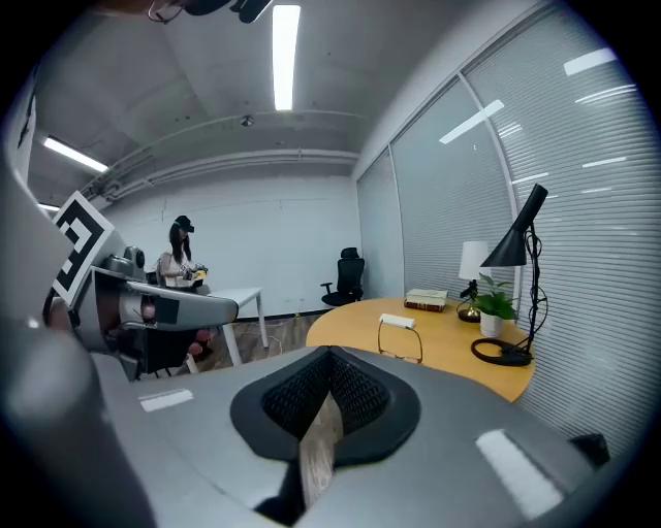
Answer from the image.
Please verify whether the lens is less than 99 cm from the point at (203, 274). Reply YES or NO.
NO
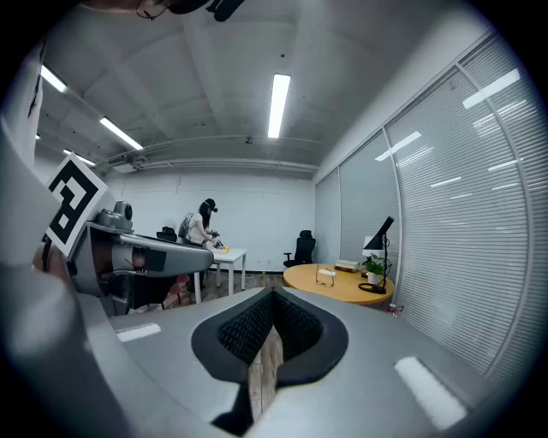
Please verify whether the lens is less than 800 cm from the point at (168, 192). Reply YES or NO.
YES
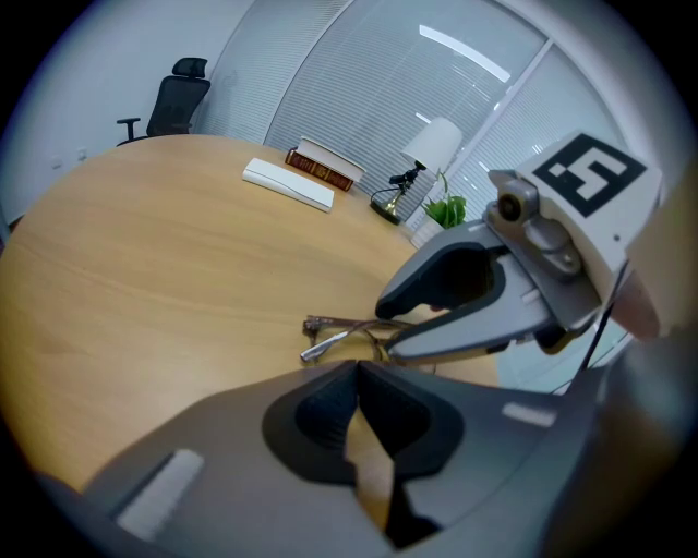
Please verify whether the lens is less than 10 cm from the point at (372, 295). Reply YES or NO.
NO
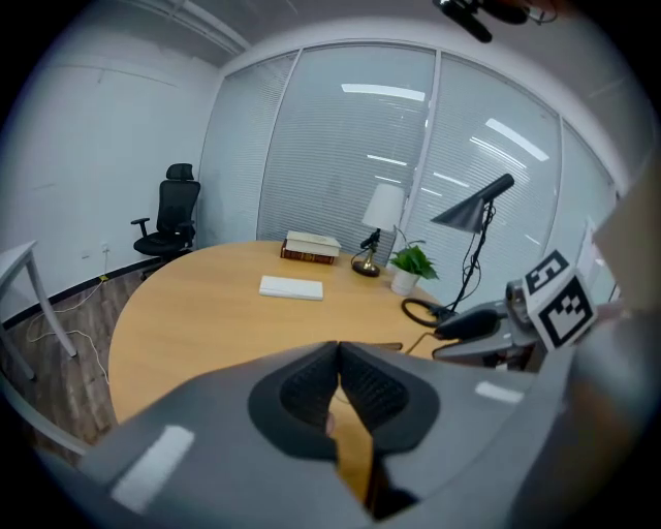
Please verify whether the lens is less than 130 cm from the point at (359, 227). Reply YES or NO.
YES
